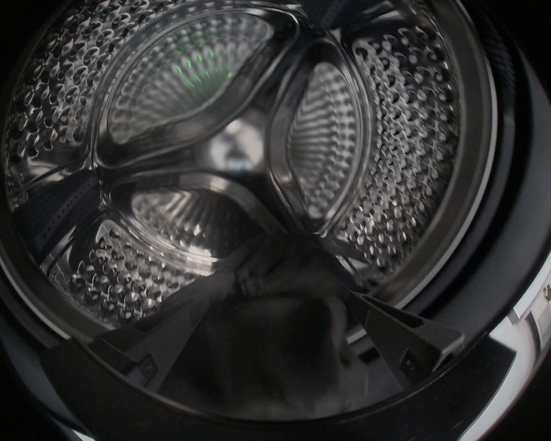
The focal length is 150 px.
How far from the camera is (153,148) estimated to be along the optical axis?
0.163 metres

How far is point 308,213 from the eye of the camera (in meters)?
0.282

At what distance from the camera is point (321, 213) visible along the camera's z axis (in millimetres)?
294
